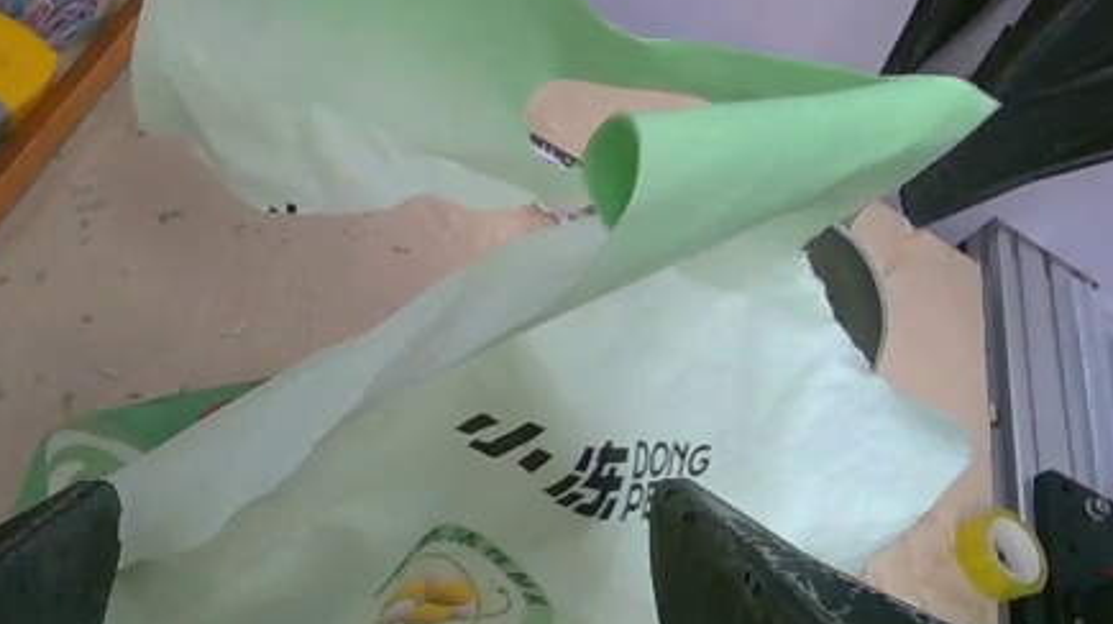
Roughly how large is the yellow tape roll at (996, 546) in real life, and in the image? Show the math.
Actual size ≈ 4.6 cm
Edges: (980, 514), (1021, 596)
Size in pixels = sqrt((1021 - 980)^2 + (596 - 514)^2) = 92 px
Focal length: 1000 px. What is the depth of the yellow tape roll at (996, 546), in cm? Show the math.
Distance = focal length * actual size / size in pixels = 1000 * 4.6 / 92 = 50.0 cm
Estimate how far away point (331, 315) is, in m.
0.439
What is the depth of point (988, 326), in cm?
65.3
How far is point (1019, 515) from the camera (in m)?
0.565
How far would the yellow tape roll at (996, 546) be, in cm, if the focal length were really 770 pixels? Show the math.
Distance = focal length * actual size / size in pixels = 770 * 4.6 / 92 = 38.5 cm
